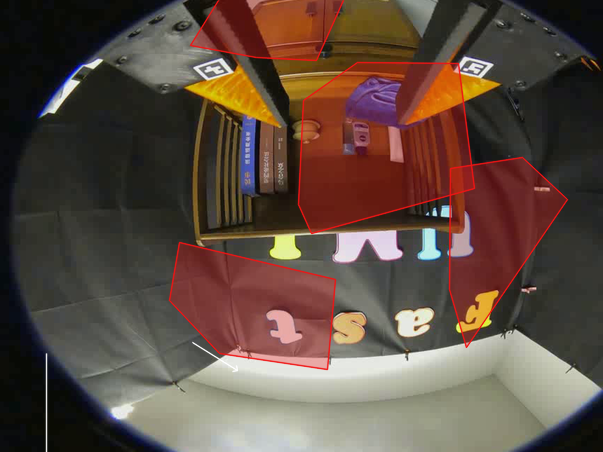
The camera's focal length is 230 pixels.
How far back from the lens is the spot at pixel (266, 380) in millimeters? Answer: The depth is 1504 millimeters.
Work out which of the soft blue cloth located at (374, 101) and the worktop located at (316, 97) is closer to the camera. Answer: The soft blue cloth is closer to the camera.
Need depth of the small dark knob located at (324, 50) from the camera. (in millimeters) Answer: I'd say 371 millimeters.
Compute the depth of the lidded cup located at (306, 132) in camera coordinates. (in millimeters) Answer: 656 millimeters or so.
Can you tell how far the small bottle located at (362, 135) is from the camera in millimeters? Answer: Roughly 687 millimeters.
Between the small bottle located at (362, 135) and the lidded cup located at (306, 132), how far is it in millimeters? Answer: About 190 millimeters, straight-line.
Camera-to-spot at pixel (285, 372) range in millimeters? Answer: 1443 millimeters from the camera.
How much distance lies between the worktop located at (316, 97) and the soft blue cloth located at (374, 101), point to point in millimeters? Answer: It comes to 163 millimeters.
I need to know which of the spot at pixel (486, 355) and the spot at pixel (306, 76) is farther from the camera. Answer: The spot at pixel (486, 355) is farther.
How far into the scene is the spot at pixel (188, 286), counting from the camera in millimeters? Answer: 1117 millimeters.
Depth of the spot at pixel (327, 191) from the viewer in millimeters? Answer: Depth: 772 millimeters.
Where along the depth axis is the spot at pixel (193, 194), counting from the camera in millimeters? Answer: The depth is 462 millimeters.
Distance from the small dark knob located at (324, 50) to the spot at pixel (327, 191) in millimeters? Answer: My estimate is 516 millimeters.
